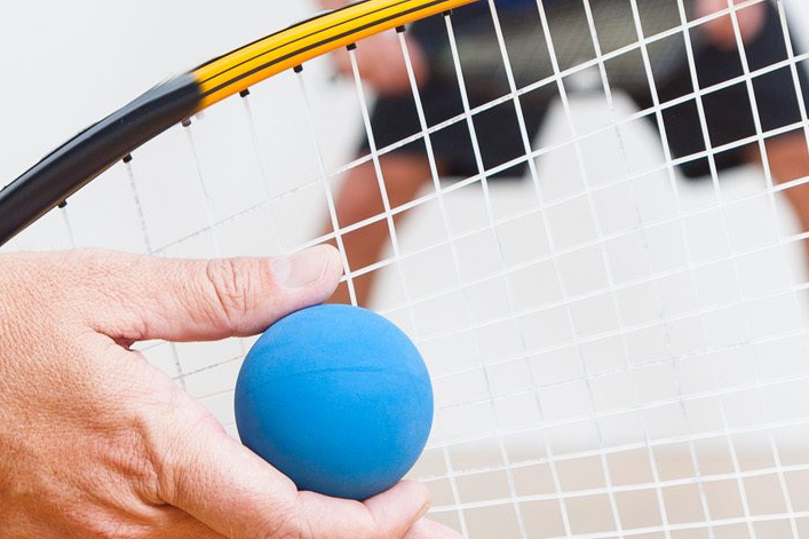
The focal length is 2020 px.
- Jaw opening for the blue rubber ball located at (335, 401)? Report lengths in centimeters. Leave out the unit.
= 5.8
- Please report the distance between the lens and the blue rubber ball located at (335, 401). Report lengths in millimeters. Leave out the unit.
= 593
